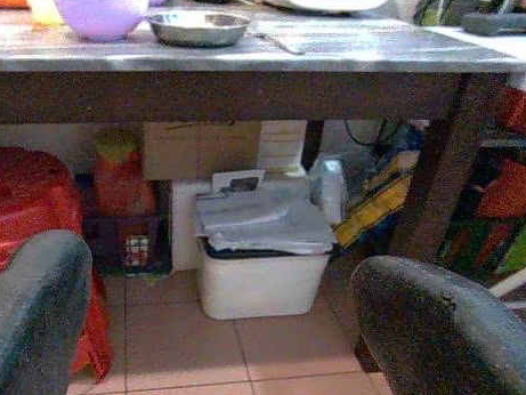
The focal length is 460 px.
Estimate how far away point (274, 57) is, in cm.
63.4
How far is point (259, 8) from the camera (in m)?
1.03
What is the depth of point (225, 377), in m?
1.06
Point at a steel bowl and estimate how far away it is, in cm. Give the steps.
Pixel: (179, 27)
Edges: (152, 28), (245, 28)
Size in the image = 245 - 152 = 93 px
Real size ≈ 13.3 cm
Depth = focal length × real size / size in the image = 460 × 13.3 / 93 = 65.8 cm
